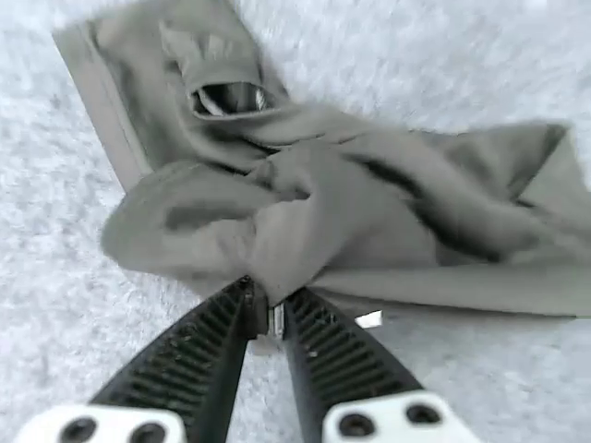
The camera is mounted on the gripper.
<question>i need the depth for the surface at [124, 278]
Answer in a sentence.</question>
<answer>In this image, the depth of the surface at [124, 278] is roughly 8.9 in.</answer>
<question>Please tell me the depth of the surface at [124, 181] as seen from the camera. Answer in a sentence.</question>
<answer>From where the picture was taken, the surface at [124, 181] is about 8.4 in away.</answer>
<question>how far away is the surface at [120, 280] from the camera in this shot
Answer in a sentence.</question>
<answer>From where the picture was taken, the surface at [120, 280] is about 8.9 in away.</answer>
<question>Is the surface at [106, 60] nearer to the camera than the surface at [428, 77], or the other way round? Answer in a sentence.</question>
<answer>Of the surface at [428, 77] and the surface at [106, 60], the lower depth value goes to the surface at [106, 60].</answer>
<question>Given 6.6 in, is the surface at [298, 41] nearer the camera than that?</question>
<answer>nope</answer>
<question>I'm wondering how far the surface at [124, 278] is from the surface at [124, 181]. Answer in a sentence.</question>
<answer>The surface at [124, 278] lies at a distance from the surface at [124, 181] of about 2.1 in.</answer>
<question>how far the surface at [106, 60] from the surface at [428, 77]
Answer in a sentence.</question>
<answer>distance from the surface at [106, 60] to the surface at [428, 77] is roughly 6.9 in</answer>
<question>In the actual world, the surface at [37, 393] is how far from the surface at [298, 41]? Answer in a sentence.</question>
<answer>The surface at [37, 393] and the surface at [298, 41] are 9.2 in apart.</answer>
